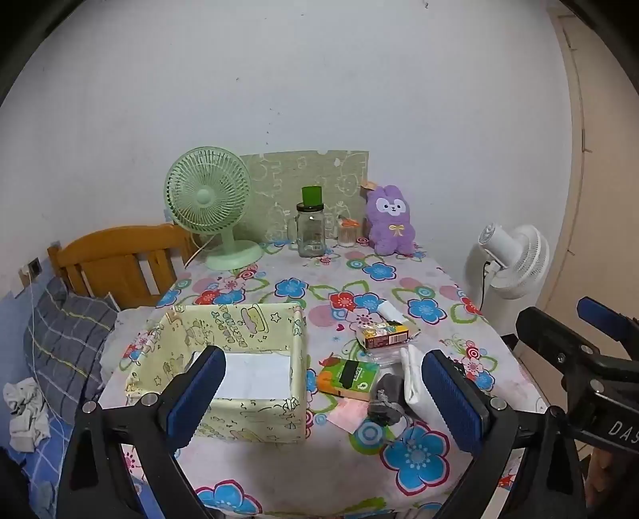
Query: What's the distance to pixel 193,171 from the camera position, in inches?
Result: about 17.5 inches
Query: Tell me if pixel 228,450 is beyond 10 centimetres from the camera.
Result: yes
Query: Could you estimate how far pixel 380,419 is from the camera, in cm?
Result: about 24.7 centimetres
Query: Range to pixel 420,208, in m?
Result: about 0.758 metres
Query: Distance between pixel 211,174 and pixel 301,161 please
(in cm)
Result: about 30.3 centimetres
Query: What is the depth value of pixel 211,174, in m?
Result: about 0.457 metres
